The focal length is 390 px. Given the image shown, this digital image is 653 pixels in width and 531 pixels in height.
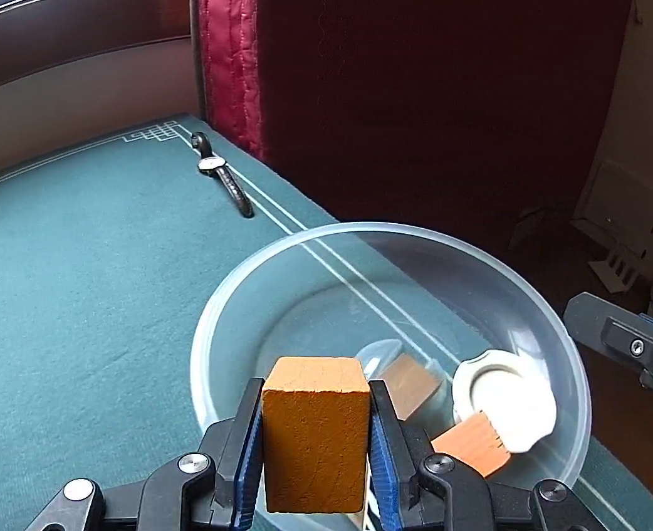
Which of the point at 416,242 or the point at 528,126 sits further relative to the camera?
the point at 528,126

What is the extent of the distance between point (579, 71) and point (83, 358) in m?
1.22

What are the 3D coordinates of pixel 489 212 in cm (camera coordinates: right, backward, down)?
(37.2, -81.8, -12.3)

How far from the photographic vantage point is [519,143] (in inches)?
29.70

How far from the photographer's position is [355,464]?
97 mm

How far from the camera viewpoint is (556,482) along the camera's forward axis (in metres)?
0.06

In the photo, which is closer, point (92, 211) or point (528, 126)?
point (92, 211)

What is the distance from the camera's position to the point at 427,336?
24.5cm

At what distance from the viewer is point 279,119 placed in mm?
399

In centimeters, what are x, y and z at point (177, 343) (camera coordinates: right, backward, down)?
(-9.2, -22.1, 4.8)

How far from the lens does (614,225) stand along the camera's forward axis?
140.5 centimetres

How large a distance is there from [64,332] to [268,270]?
149mm

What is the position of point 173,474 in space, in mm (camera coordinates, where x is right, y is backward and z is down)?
(-32, -68, 44)

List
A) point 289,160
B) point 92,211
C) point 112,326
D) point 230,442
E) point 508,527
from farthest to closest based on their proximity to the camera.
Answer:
point 289,160, point 92,211, point 112,326, point 230,442, point 508,527

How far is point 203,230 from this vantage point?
12.25 inches

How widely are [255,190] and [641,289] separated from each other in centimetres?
180.9

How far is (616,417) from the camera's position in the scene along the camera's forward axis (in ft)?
2.77

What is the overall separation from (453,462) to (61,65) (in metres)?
0.61

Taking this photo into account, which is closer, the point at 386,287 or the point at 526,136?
the point at 386,287

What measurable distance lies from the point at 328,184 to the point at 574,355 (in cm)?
35.6

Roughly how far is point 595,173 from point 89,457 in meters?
1.90

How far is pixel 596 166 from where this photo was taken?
4.503 ft

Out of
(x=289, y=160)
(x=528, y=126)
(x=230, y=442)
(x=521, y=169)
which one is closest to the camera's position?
(x=230, y=442)
